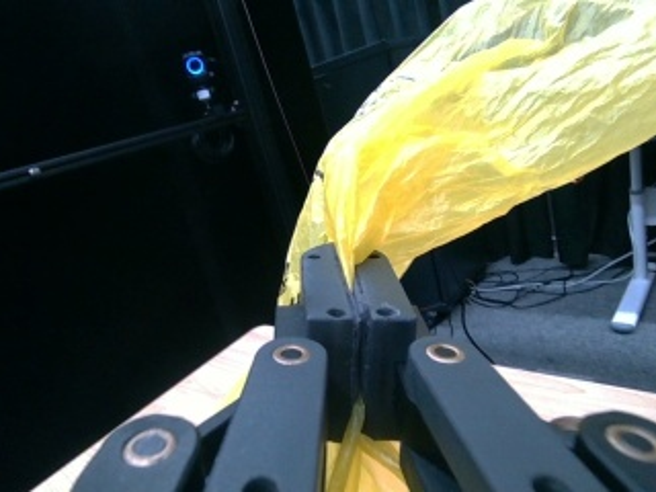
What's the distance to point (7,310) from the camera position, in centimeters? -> 101.1
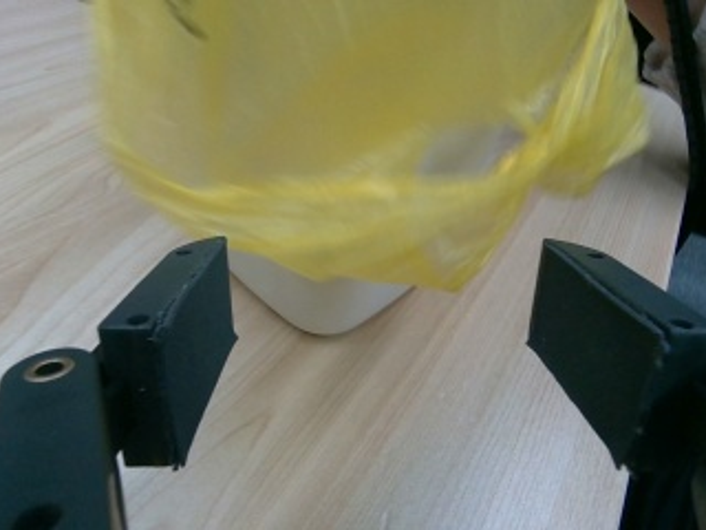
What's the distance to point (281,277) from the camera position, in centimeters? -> 19.7
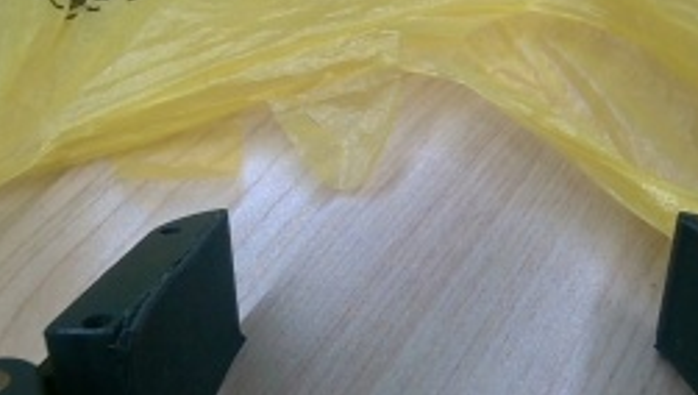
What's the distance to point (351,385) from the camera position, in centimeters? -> 9.7
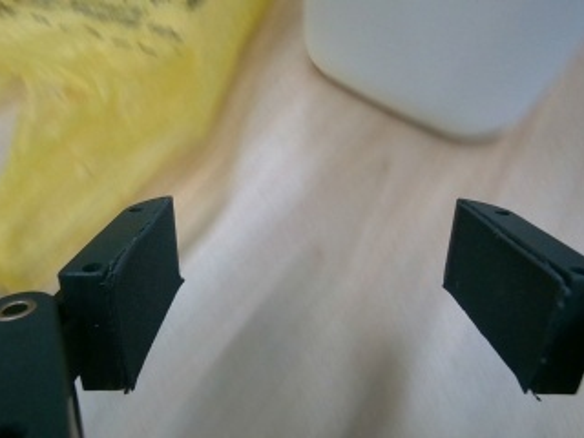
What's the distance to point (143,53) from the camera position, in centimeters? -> 19.2
